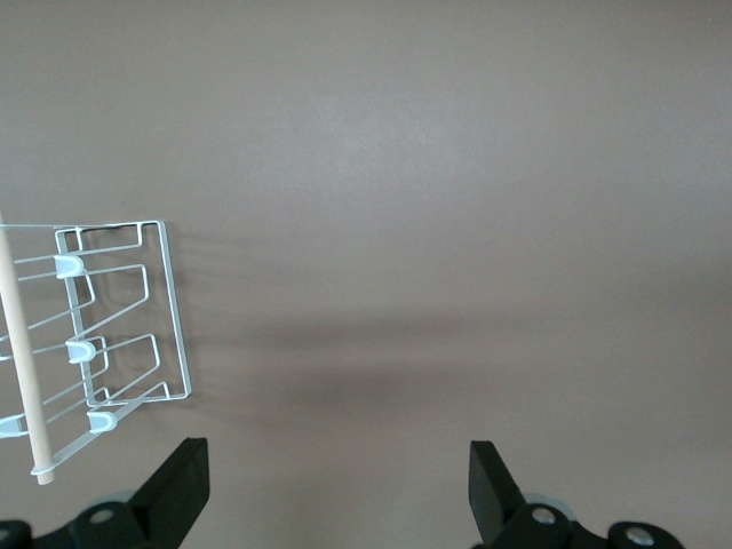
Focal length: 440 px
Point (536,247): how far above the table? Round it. approximately 0 centimetres
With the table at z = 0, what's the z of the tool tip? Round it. approximately 39 centimetres
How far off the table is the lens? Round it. approximately 55 centimetres
